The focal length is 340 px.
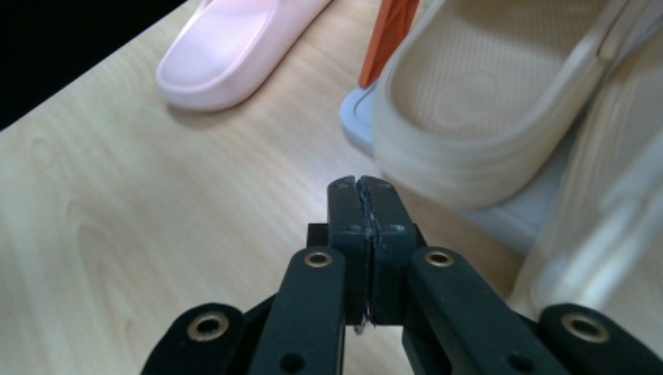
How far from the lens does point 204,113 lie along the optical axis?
0.879ft

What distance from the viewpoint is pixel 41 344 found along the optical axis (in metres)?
0.200

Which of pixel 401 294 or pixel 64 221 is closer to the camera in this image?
pixel 401 294

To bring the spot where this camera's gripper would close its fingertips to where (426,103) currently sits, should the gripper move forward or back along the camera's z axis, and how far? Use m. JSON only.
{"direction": "forward", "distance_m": 0.046}

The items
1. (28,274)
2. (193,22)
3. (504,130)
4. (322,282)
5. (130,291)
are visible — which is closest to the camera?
(322,282)

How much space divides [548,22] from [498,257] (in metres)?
0.120

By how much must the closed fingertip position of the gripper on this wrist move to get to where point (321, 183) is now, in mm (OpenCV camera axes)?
(-15, -9, 100)

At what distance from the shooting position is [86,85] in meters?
0.324

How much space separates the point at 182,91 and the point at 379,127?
0.162 meters

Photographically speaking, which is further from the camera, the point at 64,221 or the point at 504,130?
the point at 64,221

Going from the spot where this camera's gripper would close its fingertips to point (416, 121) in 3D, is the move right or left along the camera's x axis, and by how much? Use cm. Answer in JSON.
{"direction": "right", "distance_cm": 3.0}

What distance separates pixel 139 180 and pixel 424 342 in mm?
241

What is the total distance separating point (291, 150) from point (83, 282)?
0.516ft

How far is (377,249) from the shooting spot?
0.077 metres

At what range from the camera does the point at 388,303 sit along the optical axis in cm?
7.9

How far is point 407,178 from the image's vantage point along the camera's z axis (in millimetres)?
165

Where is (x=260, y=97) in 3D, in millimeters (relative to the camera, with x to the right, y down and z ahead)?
(-54, -69, 263)

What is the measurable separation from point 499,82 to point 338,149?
0.330 ft

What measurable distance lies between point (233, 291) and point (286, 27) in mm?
200

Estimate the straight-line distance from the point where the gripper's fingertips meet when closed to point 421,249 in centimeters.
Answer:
3.9

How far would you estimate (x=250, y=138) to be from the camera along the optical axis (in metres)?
0.244

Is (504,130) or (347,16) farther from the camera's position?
(347,16)

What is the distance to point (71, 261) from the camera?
22.5cm

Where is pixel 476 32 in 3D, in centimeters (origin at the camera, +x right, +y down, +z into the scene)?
(7.5, -8.0, 17.3)

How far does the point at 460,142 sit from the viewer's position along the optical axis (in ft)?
0.438

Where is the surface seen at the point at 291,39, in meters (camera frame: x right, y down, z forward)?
(-0.032, -0.119, 0.275)

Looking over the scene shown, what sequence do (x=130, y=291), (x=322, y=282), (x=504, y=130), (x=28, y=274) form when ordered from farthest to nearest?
(x=28, y=274) → (x=130, y=291) → (x=504, y=130) → (x=322, y=282)
